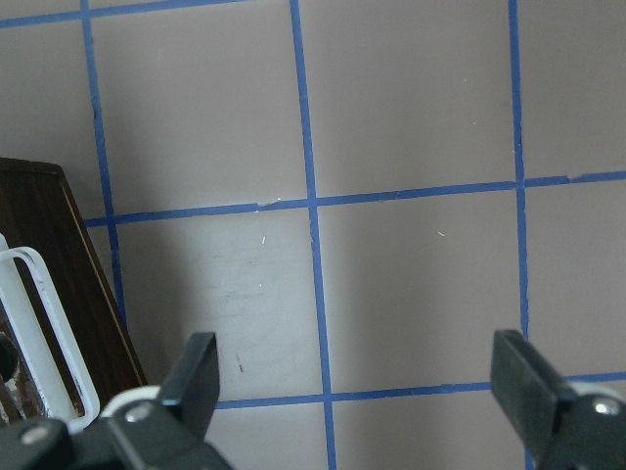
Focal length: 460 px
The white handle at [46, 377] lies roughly 13 in from the fingertips.
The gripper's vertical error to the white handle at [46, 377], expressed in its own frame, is 5 in down.
